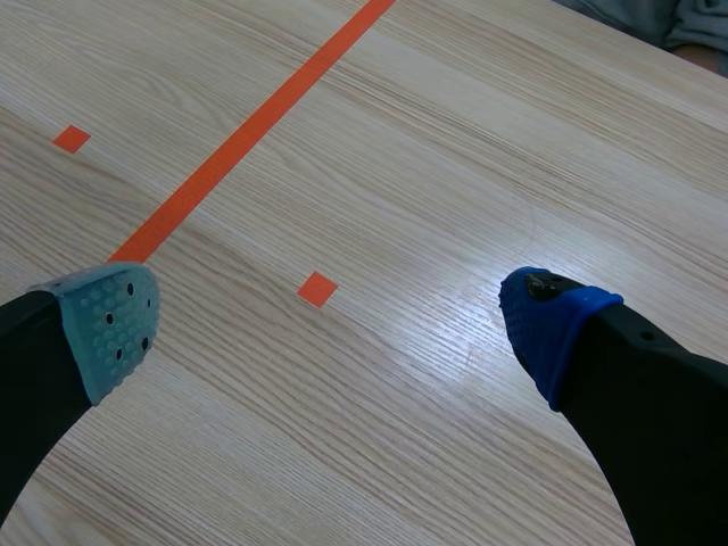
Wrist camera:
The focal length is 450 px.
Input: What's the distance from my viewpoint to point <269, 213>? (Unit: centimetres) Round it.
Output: 32 cm
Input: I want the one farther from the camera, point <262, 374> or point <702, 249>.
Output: Point <702, 249>
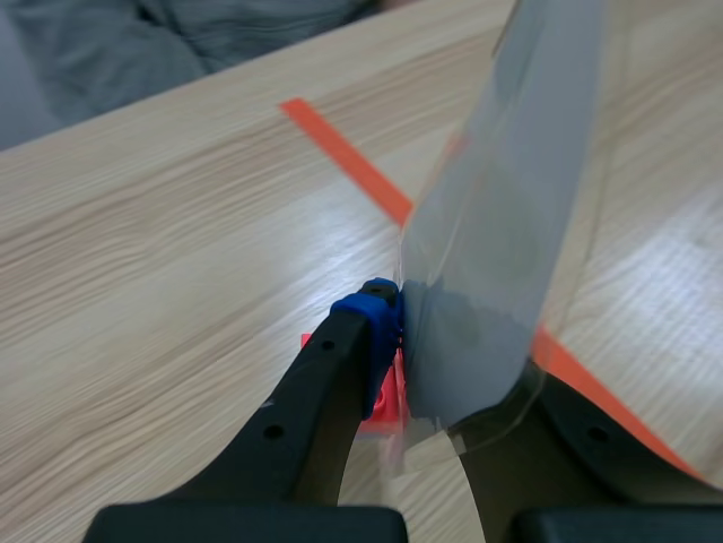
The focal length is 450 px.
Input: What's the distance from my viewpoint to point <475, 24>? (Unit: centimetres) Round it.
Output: 40 cm
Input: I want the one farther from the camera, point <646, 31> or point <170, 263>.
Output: Point <646, 31>
